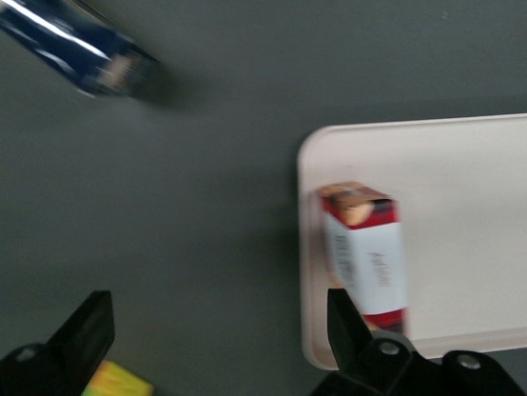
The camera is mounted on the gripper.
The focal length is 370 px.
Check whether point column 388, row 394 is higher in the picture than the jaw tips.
no
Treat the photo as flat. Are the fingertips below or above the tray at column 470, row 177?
below
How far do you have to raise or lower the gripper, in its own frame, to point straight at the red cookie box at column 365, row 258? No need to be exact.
0.03 m down
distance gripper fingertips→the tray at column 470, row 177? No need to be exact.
0.32 m
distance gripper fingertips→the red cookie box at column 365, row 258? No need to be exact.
0.15 m
